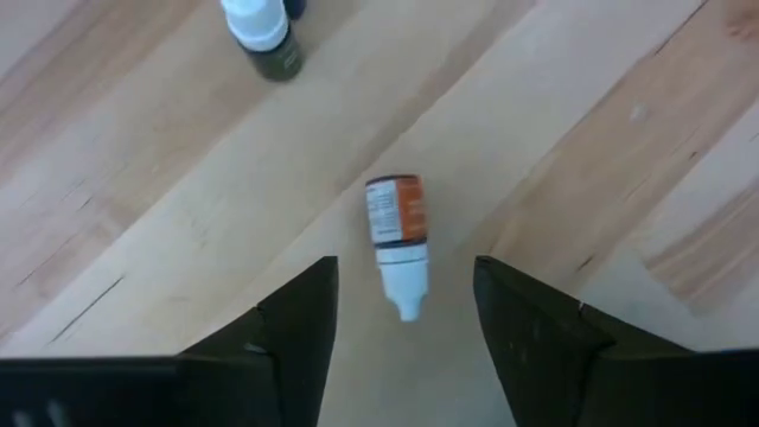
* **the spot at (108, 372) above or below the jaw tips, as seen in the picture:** below
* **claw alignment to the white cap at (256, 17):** left by 4.3 centimeters, up by 6.9 centimeters
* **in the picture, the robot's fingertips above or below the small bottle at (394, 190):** below
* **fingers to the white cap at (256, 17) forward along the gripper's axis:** 1.9 centimeters
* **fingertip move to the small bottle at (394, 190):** left by 0.5 centimeters, up by 2.0 centimeters, forward by 1.9 centimeters
